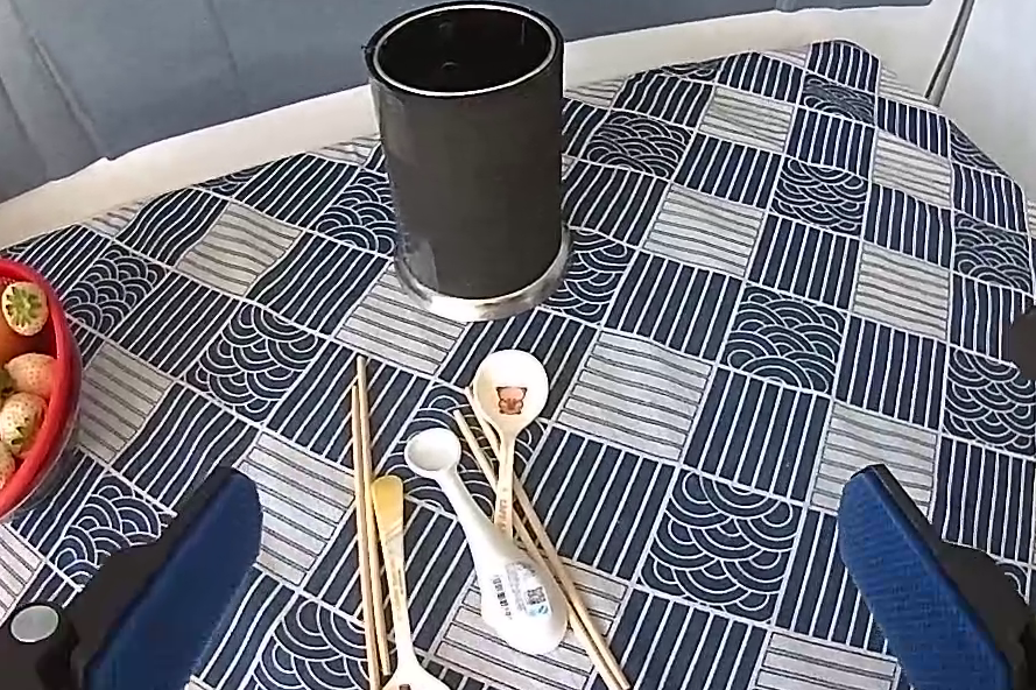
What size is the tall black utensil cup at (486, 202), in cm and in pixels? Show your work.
Actual size ≈ 19.3 cm
Edges: (457, 3), (503, 315)
Size in pixels = √((503 − 457)² + (315 − 3)²) = 315 px
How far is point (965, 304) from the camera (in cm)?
45.1
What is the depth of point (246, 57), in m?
0.545
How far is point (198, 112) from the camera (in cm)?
56.2
